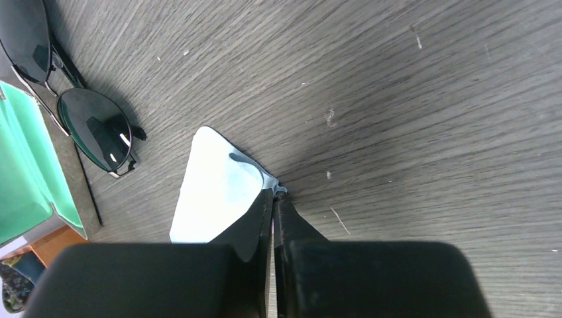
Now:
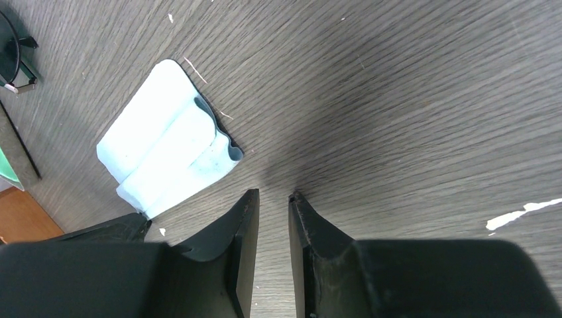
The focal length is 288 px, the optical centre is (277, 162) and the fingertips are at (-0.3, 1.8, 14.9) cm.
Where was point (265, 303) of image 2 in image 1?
out of view
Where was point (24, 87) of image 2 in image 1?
[124, 174]
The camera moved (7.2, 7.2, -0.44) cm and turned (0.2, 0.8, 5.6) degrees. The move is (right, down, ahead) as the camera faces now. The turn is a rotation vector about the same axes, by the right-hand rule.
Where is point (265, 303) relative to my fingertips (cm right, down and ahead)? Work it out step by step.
In image 1: out of view, so can't triangulate
Estimated depth ≈ 21.8 cm
Right of the camera = (x − centre x) × depth / focal length = (265 − 277) × 21.8 / 288 = -0.9 cm
Down from the camera = (y − centre y) × depth / focal length = (303 − 162) × 21.8 / 288 = 10.7 cm
Offset = (right, down, depth) − fingertips = (-0.9, 10.7, 21.8) − (-0.3, 1.8, 14.9) = (-0.6, 8.9, 6.9) cm
Between the fingers? no
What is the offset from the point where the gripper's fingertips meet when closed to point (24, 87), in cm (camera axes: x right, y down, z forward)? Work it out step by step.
In image 1: (124, 174)
Lens distortion: small
With the camera's turn undone = (124, 174) rotated by (-0.2, -0.8, -5.6) degrees = (121, 190)
Shift in y = 190 − 87 = 103 px
Pixels from centre = 190 − 162 = 28 px
Depth = (focal length × move down − pixels from centre × move ahead) / shift = (288 × 7.2 − 28 × (-0.44)) / 103 = (2073.6 − (-12.32)) / 103 = 2085.92 / 103 = 20.3 cm
Right of the camera ≈ -18.2 cm
Down from the camera ≈ -5.3 cm
Offset = (right, down, depth) − fingertips = (-18.2, -5.3, 20.3) − (-0.3, 1.8, 14.9) = (-17.9, -7.1, 5.4) cm
Between the fingers? no
